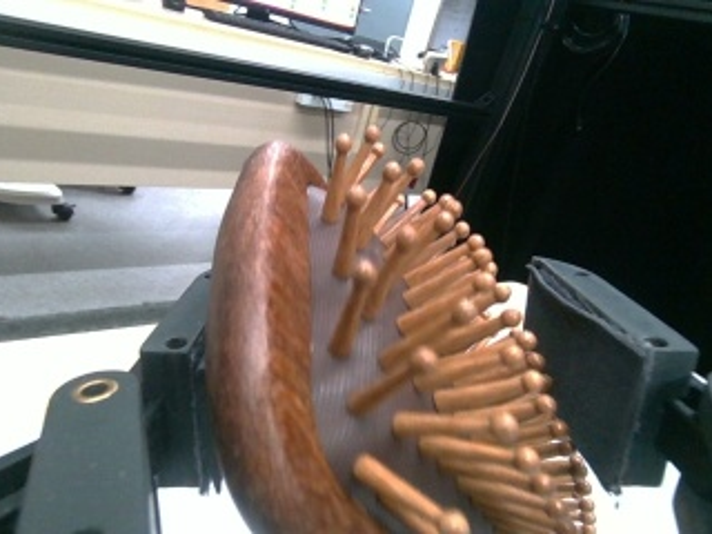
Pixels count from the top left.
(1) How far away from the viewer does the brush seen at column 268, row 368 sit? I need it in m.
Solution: 0.049 m
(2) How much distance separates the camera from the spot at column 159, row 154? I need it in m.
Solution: 1.226 m
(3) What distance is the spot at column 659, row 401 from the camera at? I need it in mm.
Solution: 75 mm
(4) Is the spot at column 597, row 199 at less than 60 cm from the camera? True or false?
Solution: false
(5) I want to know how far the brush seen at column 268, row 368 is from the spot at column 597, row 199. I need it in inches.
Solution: 56.6 in
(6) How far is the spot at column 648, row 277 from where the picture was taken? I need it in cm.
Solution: 122.5 cm
